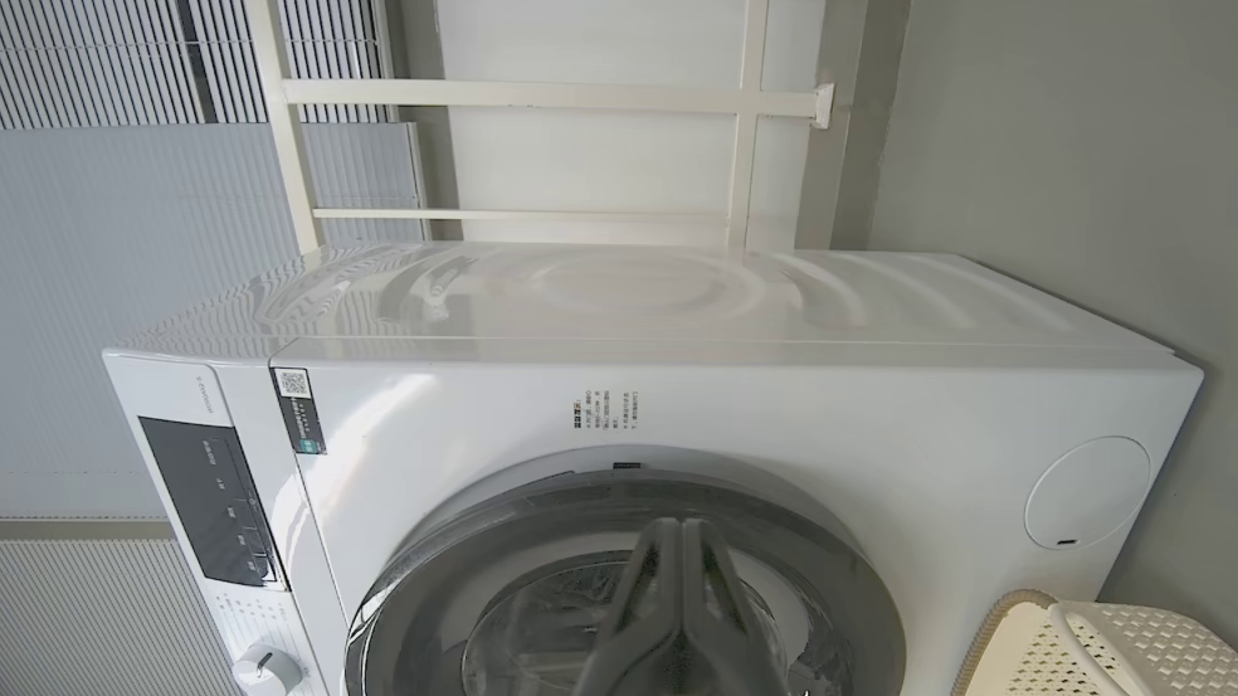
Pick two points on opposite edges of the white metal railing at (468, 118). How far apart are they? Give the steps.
True span ≈ 84.3 cm
Edges: (269, 118), (828, 118)
Span in the image = 828 − 269 = 559 px
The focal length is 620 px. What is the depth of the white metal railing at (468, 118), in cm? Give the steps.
Distance from the camera = focal length × true span / span in the image = 620 × 84.3 / 559 = 93.5 cm
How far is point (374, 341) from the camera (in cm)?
43.5
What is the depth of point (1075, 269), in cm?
56.7
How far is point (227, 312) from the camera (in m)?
0.484
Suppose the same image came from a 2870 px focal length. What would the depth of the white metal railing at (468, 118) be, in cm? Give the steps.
Distance from the camera = focal length × true span / span in the image = 2870 × 84.3 / 559 = 432.8 cm
